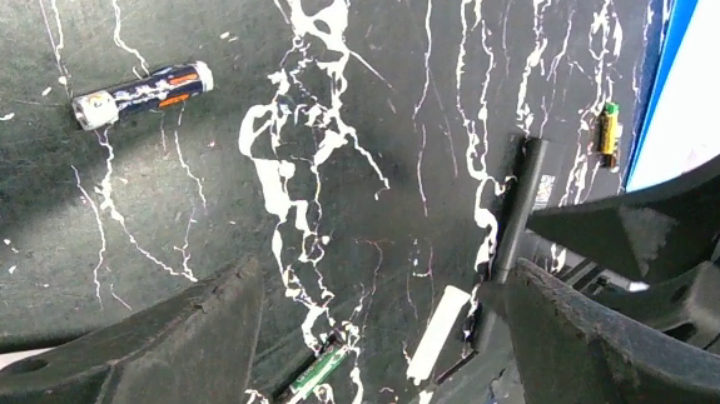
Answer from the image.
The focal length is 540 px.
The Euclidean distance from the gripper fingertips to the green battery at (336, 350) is 14cm.
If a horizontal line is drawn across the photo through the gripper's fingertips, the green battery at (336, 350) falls below it.
